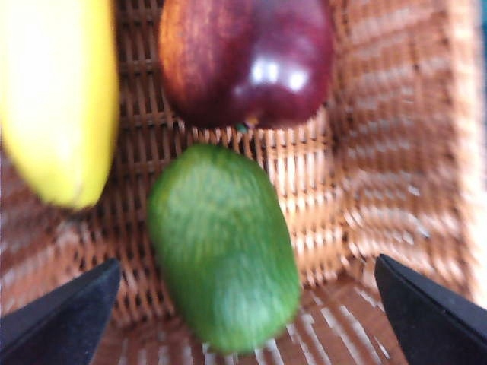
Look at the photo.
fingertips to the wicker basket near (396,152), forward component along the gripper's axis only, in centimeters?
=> about 3.9 cm
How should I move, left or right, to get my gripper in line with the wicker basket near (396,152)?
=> right
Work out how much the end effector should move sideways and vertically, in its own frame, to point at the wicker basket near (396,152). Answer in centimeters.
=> right 6.2 cm, up 3.1 cm
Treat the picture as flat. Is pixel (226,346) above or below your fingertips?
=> below
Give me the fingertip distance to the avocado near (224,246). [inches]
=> about 0.5 in
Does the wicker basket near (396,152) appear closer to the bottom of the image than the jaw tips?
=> no
